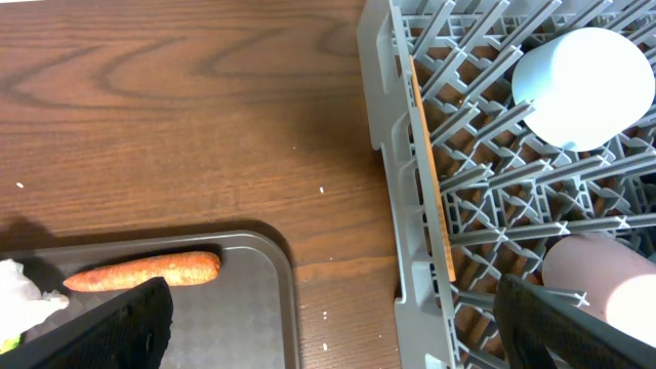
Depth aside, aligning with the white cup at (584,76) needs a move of 22.5 centimetres right and 3.7 centimetres up.
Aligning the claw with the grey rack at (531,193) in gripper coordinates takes 21.4 centimetres right and 8.2 centimetres down.
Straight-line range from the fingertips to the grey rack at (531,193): 33.2 centimetres.
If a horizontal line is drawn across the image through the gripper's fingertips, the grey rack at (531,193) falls above it.
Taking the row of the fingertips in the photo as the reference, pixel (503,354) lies below it.
